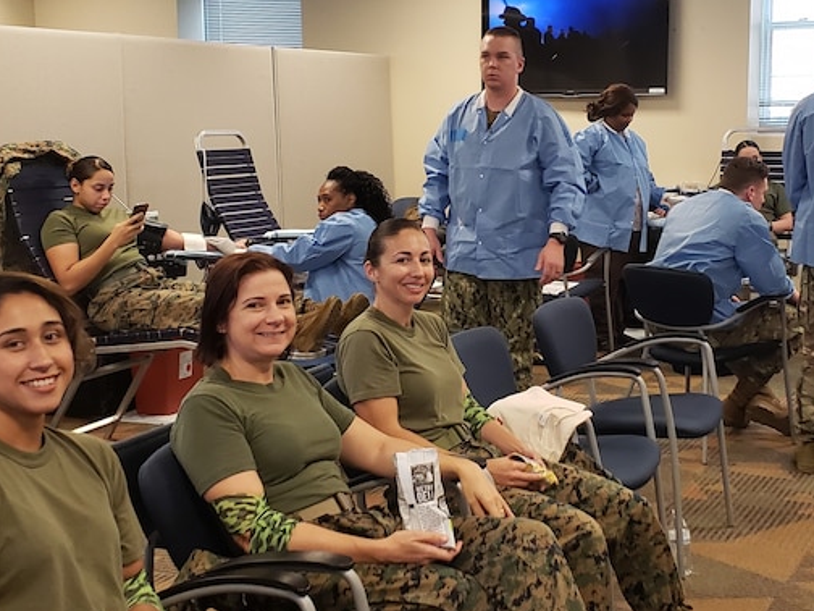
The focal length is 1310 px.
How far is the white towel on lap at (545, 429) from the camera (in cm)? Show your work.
Edges: (490, 405), (562, 458)
True size ≈ 21.8 cm
Size in the image = √((562 - 490)² + (458 - 405)²) = 89 px
Distance = focal length · true size / size in the image = 1310 · 21.8 / 89 = 320.9 cm
